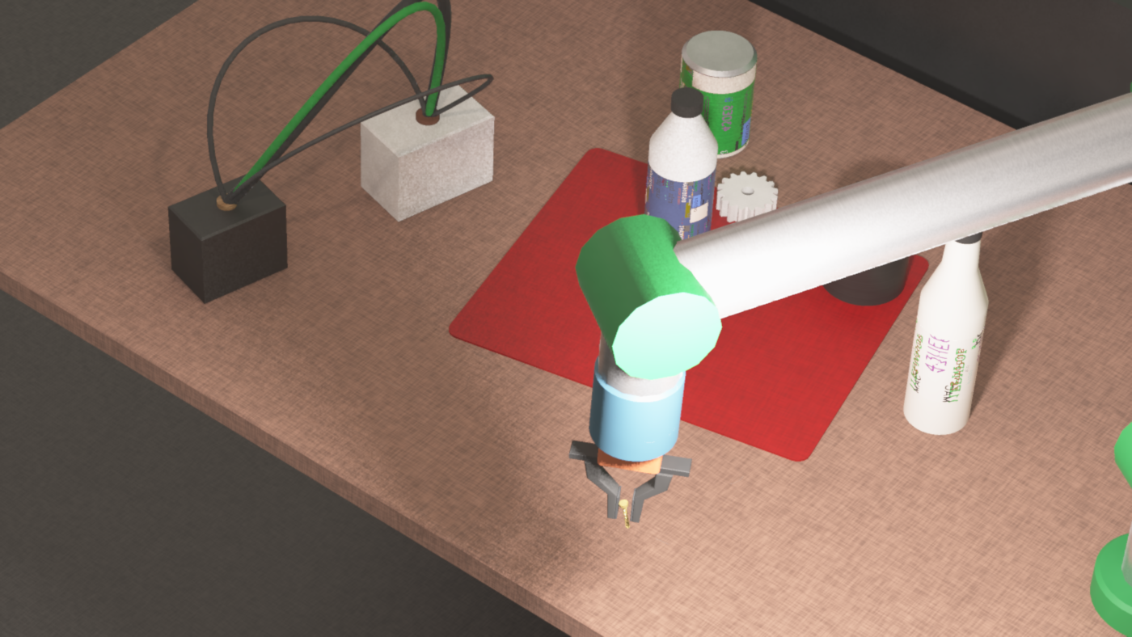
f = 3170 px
[request] Please report the distance between the lens and the bottle at pixel x=682, y=166. In m, please. A rough figure will do.
[reply] 2.9m.
[request] Out of the can at pixel x=722, y=85 and the spot at x=1037, y=187, which one is the farther away?
[reply] The can at pixel x=722, y=85.
[request] Camera distance of the spot at x=982, y=292? In m, please. A rough figure will do.
[reply] 2.8m.
[request] How far does the camera sit from the gear at pixel x=745, y=196? In m, please. A rough figure will do.
[reply] 3.1m.
